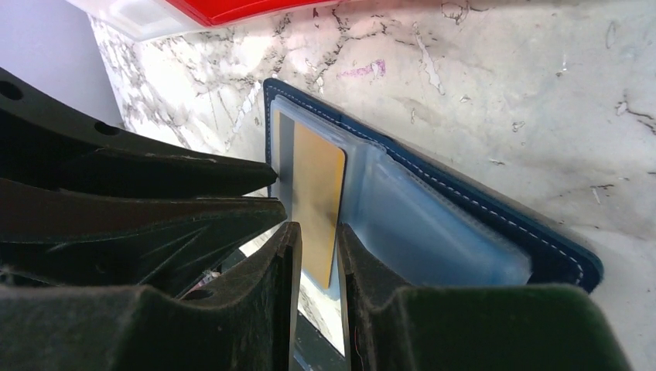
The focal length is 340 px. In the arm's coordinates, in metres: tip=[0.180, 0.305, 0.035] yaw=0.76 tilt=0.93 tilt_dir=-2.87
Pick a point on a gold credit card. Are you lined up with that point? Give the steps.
Gold credit card: pixel (310, 160)
Going straight down, the gripper lands at: (354, 212)
Offset right in the image ≈ -0.018 m
Offset up in the image ≈ 0.026 m
Image right, in the arm's axes = (cos(yaw), sin(yaw)) = (cos(0.76), sin(0.76)) = (0.725, 0.689)
Image up, in the arm's axes = (-sin(yaw), cos(yaw)) = (-0.689, 0.725)
Move = offset right × image right + offset up × image up = -0.018 × (0.725, 0.689) + 0.026 × (-0.689, 0.725) = (-0.031, 0.006) m
New position = tip + move = (0.180, 0.305) + (-0.031, 0.006) = (0.149, 0.311) m
Length of the move = √((-0.031)² + 0.006²) = 0.032 m
Lined up (within 0.02 m)? 0.032 ≥ 0.02, so no
